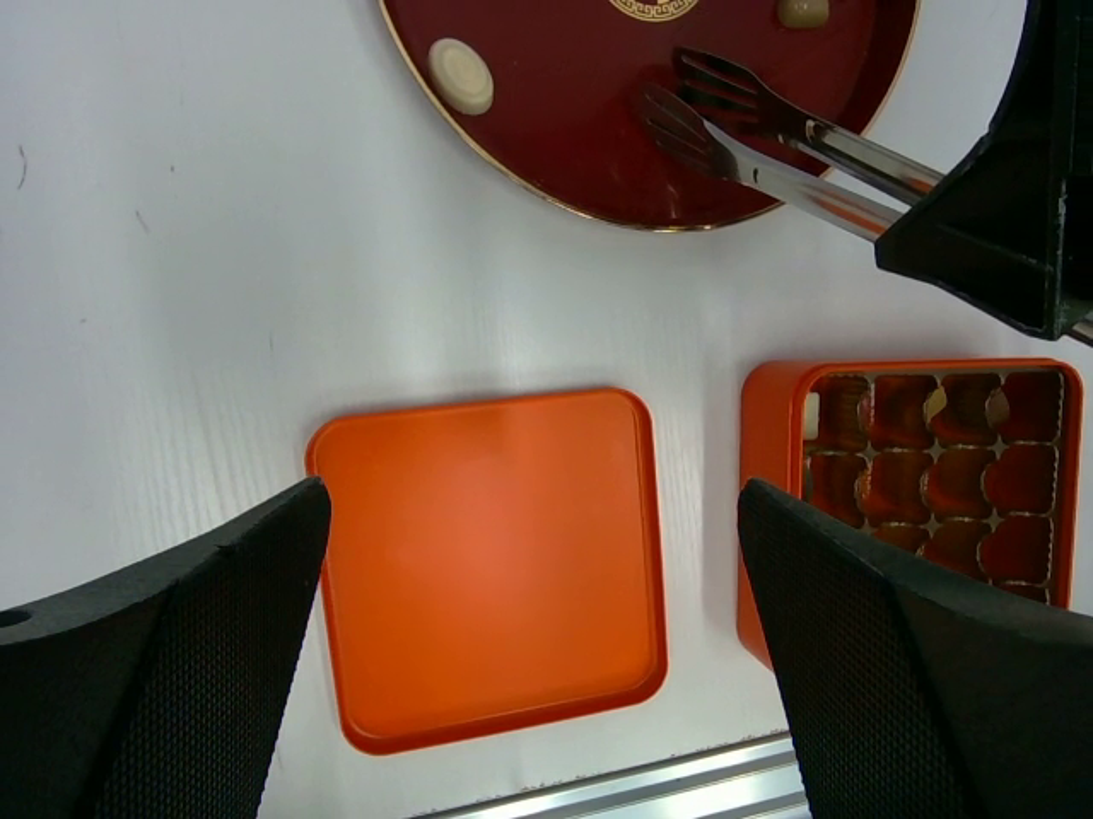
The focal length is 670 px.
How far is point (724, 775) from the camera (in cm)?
41.8
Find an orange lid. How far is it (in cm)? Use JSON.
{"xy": [496, 589], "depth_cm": 37.2}
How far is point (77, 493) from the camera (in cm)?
32.2
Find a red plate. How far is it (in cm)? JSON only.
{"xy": [567, 60], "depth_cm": 35.0}
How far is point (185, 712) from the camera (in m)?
0.09
